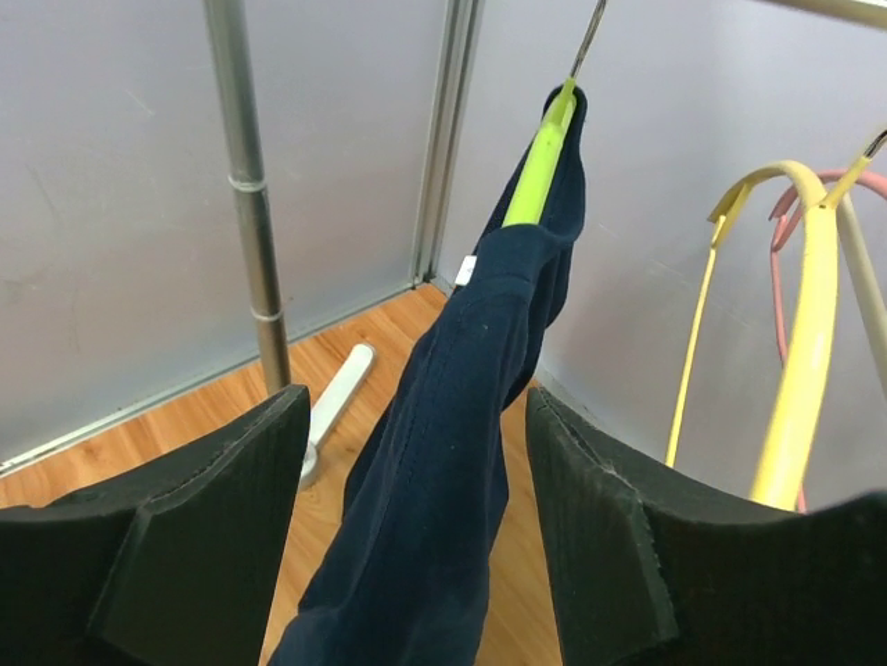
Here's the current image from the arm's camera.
**Question:** The gripper needs to line up with the ribbed navy cloth located at (398, 590); what side-to-side move does that take (mm)?
**Answer:** 6mm to the left.

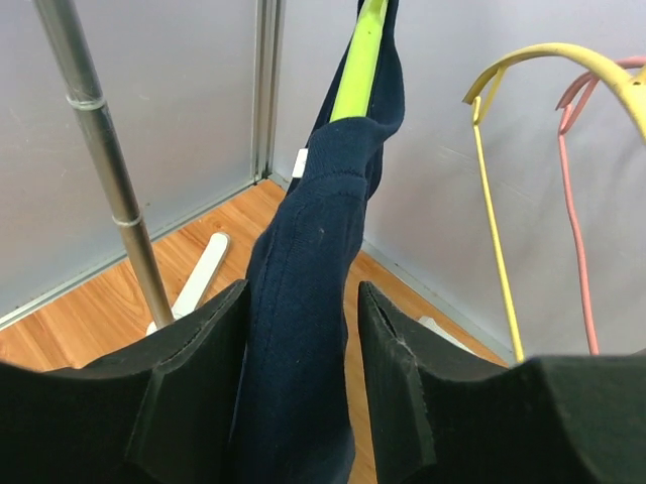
**Question:** The gripper needs to line up with the ribbed navy cloth located at (293, 433); what side-to-side move does that take (mm)?
**Answer:** 1mm to the left.

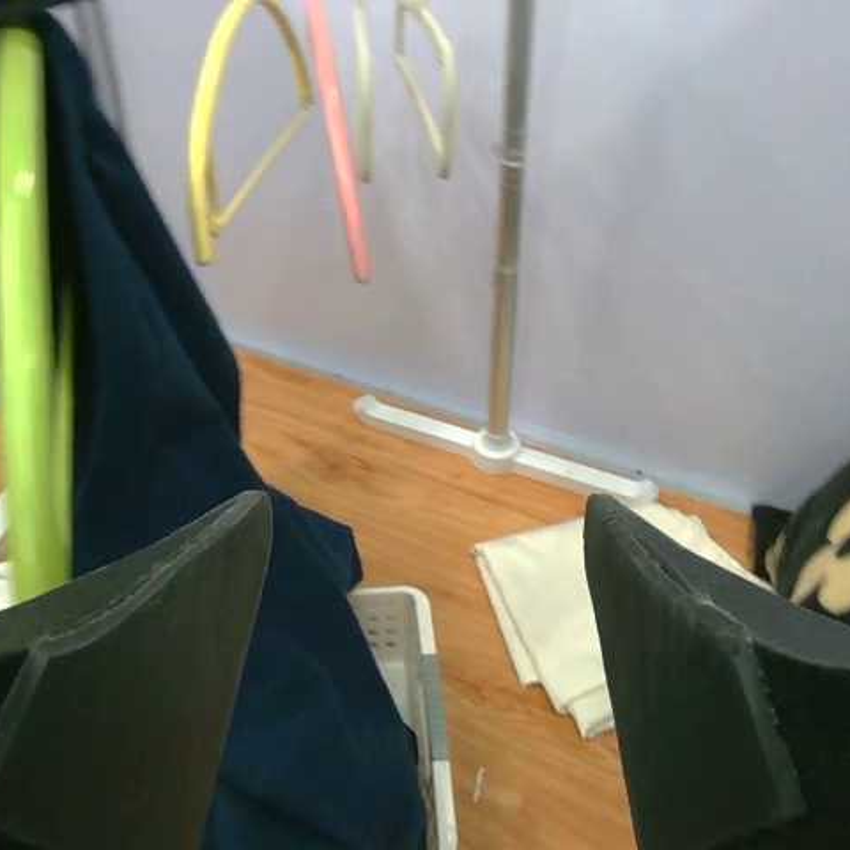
**Question:** The gripper needs to line up with the ribbed navy cloth located at (316, 769); what side-to-side move does that take (mm)?
**Answer:** 57mm to the left.

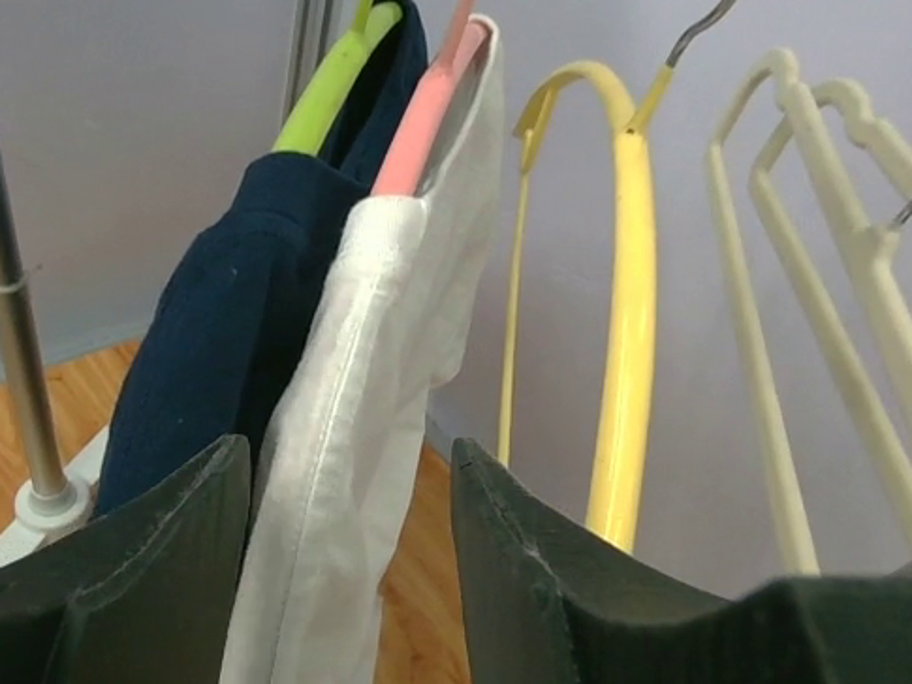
**Question:** The gripper needs to line up with the white t-shirt located at (392, 322); what side-to-side move does that take (mm)?
**Answer:** 9mm to the right.

